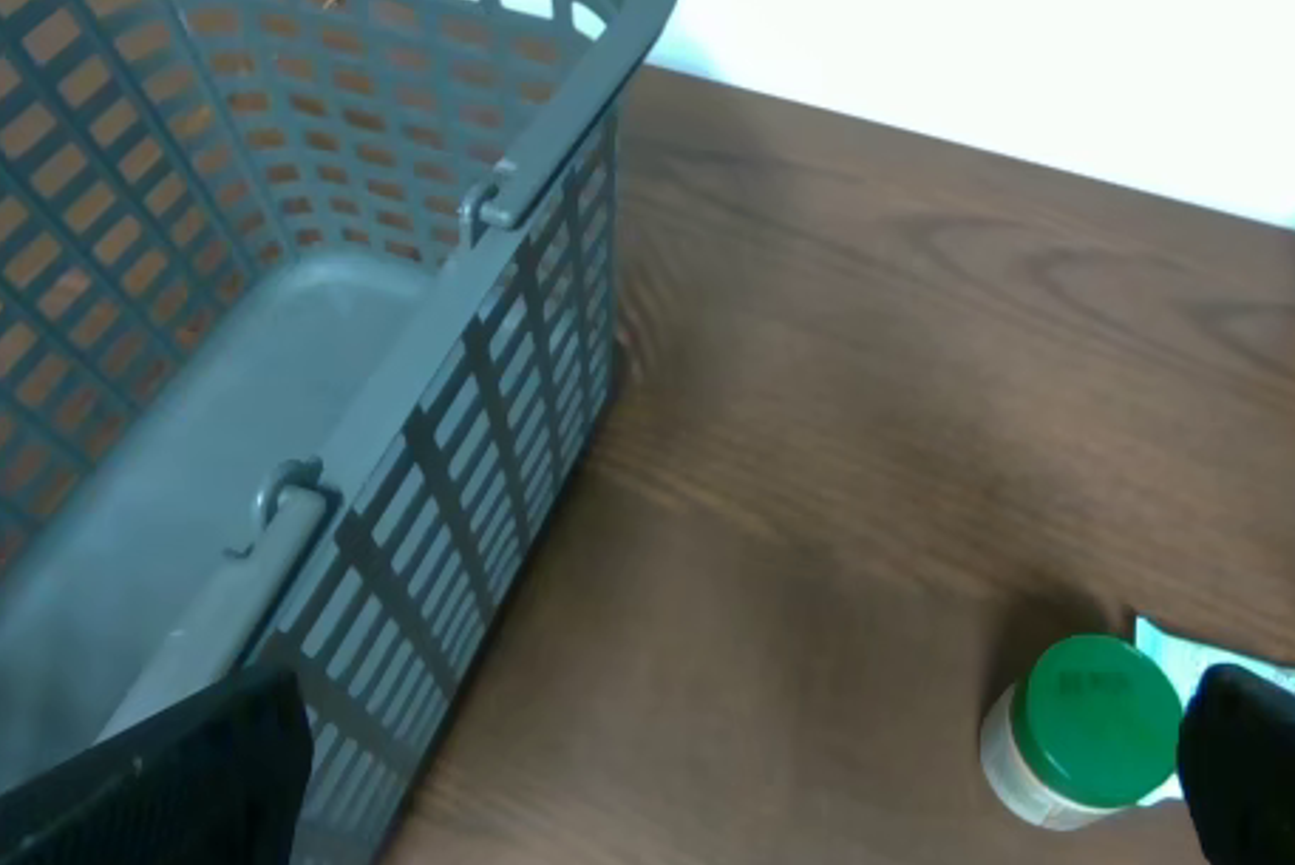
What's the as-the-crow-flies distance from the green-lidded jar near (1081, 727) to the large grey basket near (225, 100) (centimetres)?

about 49.8 cm

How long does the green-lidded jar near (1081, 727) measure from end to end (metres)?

about 0.092 m

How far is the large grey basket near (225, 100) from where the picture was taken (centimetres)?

about 46.2 cm

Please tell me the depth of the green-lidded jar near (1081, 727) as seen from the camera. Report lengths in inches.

about 14.7 in

